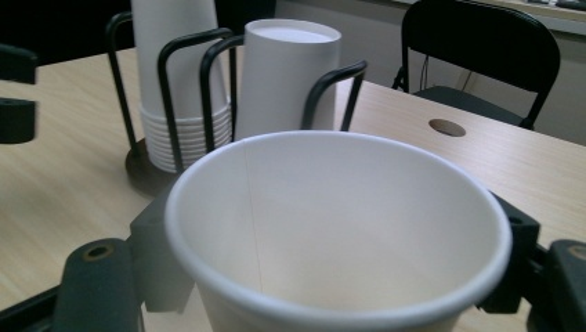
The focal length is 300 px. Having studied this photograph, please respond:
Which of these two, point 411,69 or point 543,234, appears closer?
point 543,234

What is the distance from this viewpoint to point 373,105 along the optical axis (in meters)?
0.448

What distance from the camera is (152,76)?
0.720ft

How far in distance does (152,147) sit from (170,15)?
109 mm

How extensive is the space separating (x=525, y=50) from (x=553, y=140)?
0.420 meters

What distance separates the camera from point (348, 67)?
0.159 metres

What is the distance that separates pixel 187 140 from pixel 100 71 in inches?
12.80

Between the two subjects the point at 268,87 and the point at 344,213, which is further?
the point at 268,87

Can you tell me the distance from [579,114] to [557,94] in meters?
0.116

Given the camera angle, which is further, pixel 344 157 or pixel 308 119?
pixel 308 119

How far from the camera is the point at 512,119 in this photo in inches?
40.13

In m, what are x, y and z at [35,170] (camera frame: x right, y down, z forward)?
(-0.228, 0.005, 0.264)

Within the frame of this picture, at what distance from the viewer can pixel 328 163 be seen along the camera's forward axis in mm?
96

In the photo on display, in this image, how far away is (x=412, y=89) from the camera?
147.0 cm

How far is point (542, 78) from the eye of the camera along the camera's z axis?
0.715 metres

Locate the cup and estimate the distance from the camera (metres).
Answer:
[339,228], 0.098 metres

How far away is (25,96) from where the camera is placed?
371mm

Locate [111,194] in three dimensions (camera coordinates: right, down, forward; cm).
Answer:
(-15.2, 2.4, 25.1)
